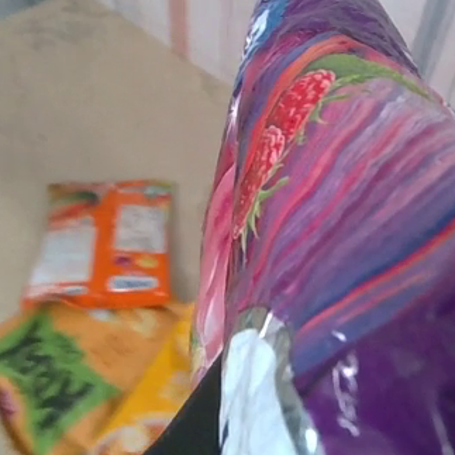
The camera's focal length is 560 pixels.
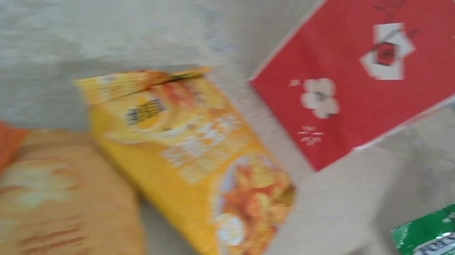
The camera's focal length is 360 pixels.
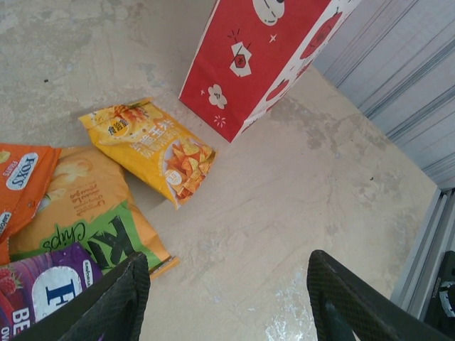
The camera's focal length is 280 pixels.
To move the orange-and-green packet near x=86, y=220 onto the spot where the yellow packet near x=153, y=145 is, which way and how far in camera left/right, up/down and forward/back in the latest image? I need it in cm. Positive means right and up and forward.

(4.7, 7.6, 6.7)

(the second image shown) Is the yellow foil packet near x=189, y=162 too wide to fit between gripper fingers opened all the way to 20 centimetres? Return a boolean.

false

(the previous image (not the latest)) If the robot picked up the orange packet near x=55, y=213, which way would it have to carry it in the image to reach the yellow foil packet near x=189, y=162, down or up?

up

